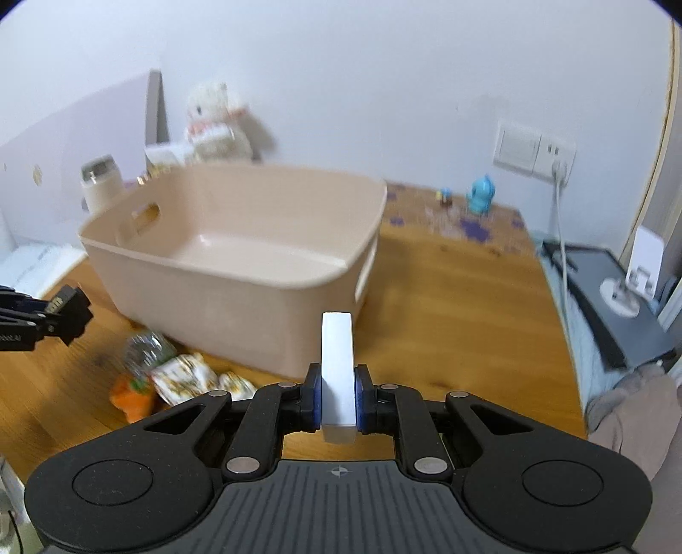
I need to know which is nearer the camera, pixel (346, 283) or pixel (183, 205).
Pixel (346, 283)
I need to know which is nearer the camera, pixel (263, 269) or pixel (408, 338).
Pixel (408, 338)
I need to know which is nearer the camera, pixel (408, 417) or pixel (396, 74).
Pixel (408, 417)
